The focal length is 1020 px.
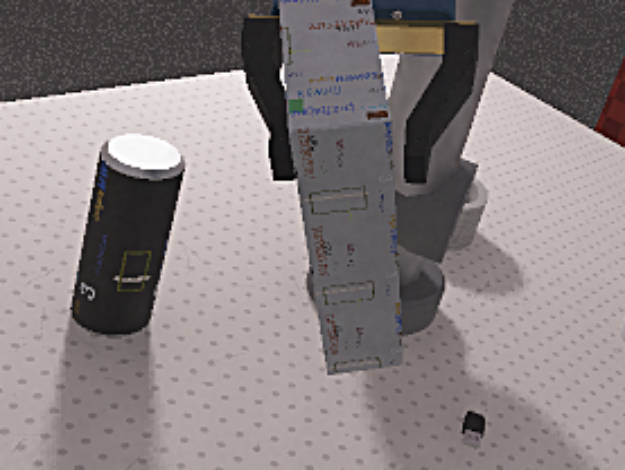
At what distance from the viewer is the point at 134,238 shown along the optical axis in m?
0.695

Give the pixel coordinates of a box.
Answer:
(344, 168)

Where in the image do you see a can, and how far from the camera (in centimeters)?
[127,233], 69.2 centimeters

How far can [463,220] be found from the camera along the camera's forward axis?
3.067 ft

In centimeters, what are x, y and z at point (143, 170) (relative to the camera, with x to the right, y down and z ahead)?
(-10.3, -4.1, 67.2)

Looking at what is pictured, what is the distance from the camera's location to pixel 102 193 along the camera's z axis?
0.686 meters

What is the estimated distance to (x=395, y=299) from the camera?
450 mm

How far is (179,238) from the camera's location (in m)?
0.865

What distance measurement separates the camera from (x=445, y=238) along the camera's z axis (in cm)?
76.2

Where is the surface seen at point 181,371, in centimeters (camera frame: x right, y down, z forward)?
(-8.5, 9.1, 72.6)

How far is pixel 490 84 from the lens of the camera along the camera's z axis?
4.493ft

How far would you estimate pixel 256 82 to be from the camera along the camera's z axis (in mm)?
487
